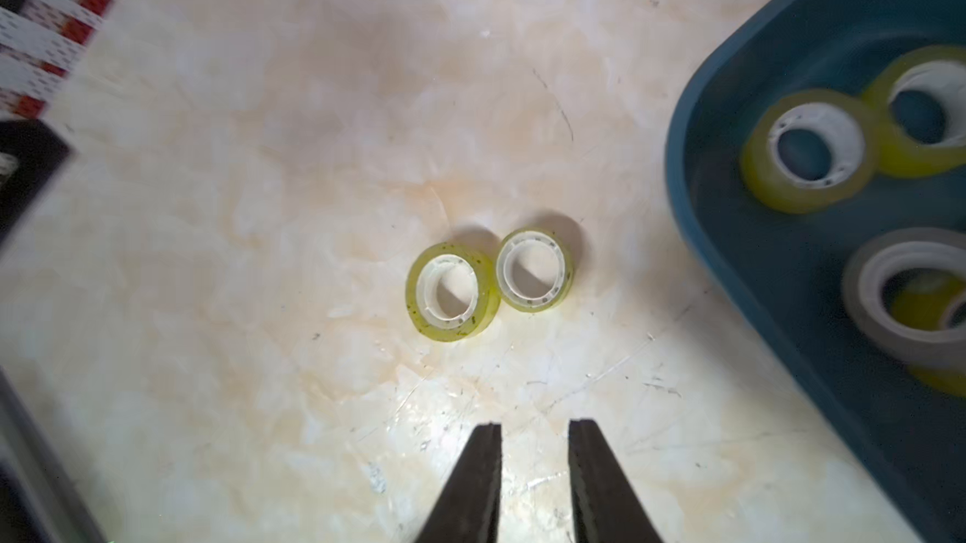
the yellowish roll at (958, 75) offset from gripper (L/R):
180mm right.
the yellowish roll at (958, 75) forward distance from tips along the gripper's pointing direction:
107mm.
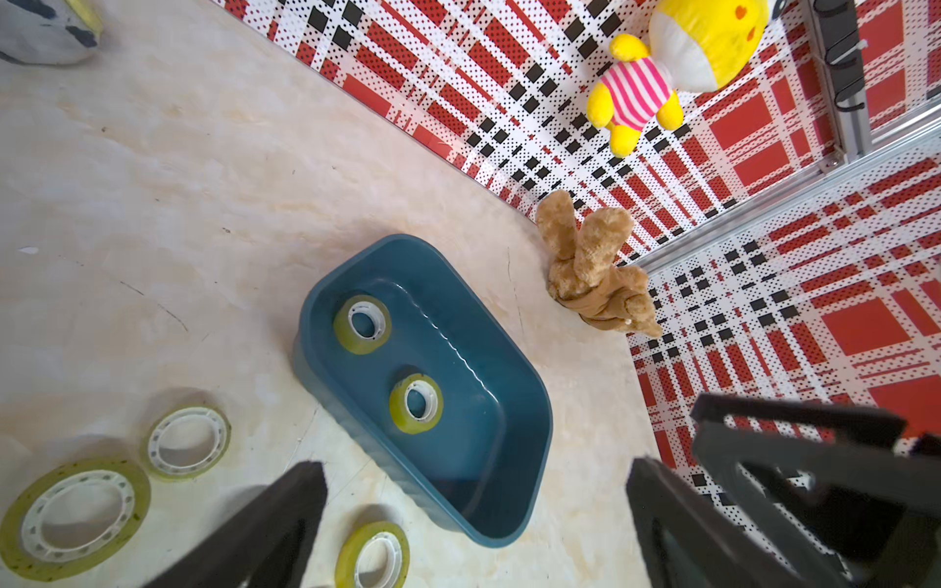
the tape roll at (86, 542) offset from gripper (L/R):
194mm left.
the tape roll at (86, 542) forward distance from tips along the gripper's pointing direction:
32mm.
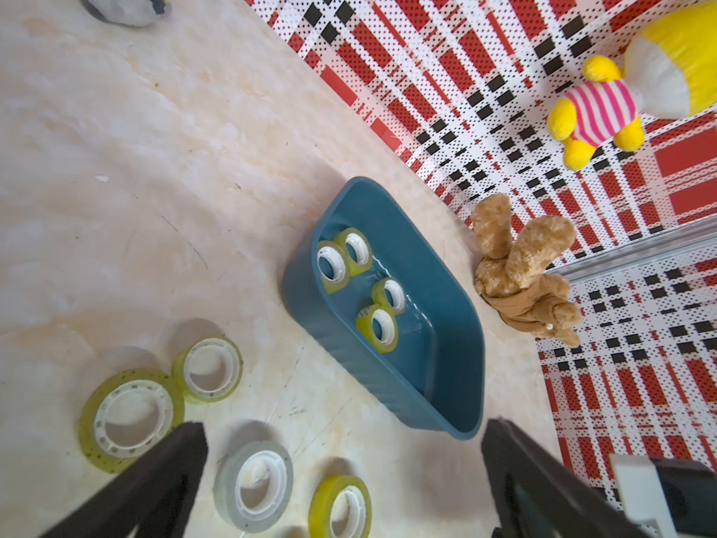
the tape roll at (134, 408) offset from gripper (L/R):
121mm left.
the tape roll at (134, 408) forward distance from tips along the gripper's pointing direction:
59mm.
